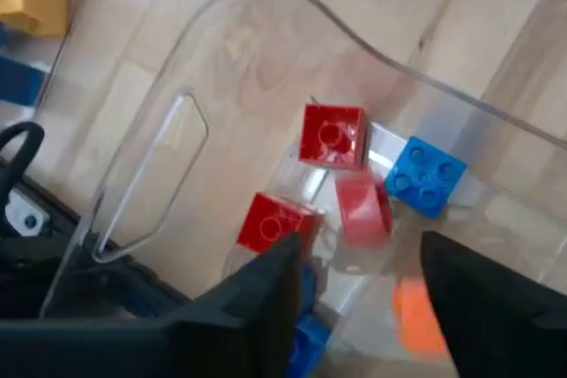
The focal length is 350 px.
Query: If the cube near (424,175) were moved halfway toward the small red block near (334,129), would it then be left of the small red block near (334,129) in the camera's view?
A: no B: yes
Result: A
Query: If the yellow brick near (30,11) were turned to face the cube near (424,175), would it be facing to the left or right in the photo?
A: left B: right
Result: B
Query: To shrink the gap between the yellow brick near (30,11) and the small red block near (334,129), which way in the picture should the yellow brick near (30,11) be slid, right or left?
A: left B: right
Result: B
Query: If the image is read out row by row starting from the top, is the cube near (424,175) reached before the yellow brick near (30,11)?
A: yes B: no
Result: B
